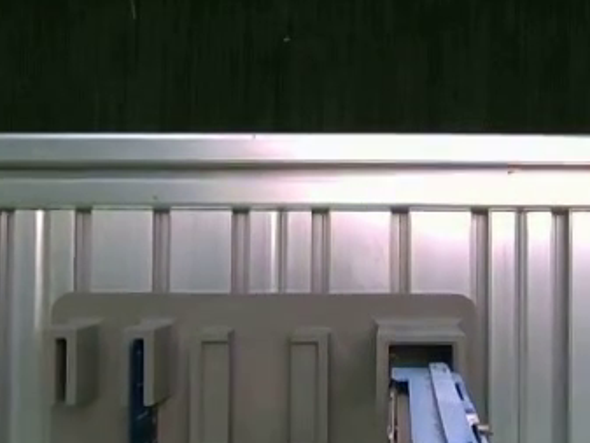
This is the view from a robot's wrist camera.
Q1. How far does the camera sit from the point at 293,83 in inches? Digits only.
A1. 45.2

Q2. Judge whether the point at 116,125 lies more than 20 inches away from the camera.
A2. yes

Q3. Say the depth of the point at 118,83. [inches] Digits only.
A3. 47.1

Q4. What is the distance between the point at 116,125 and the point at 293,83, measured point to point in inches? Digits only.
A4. 11.9

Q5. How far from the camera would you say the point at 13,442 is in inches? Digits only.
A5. 14.3

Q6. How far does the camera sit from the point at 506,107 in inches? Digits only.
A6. 43.0

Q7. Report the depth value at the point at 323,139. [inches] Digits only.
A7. 13.5

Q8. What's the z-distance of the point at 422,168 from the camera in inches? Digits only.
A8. 13.3

